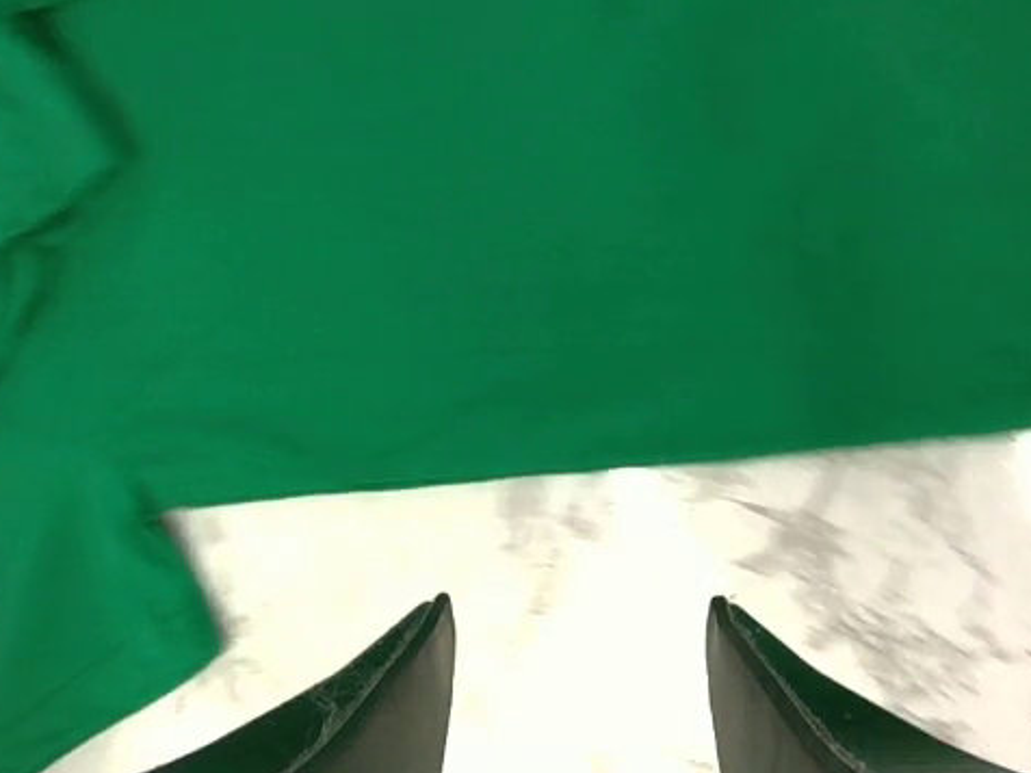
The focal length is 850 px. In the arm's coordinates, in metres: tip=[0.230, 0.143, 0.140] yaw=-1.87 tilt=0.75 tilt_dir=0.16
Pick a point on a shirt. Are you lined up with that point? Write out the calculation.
Shirt: at (657, 198)
Spot straight below the gripper: (731, 491)
Error right in the picture ≈ -0.024 m
Error up in the picture ≈ 0.088 m
Picture right, in the arm's axes = (cos(yaw), sin(yaw)) = (cos(-1.87), sin(-1.87)) = (-0.295, -0.956)
Picture up, in the arm's axes = (-sin(yaw), cos(yaw)) = (0.956, -0.295)
Move = error right × picture right + error up × picture up = -0.024 × (-0.295, -0.956) + 0.088 × (0.956, -0.295) = (0.091, -0.003) m
New position = tip + move = (0.230, 0.143) + (0.091, -0.003) = (0.321, 0.140) m
Length of the move = √(0.091² + (-0.003)²) = 0.091 m
Lined up (within 0.02 m)? 0.091 ≥ 0.02, so no
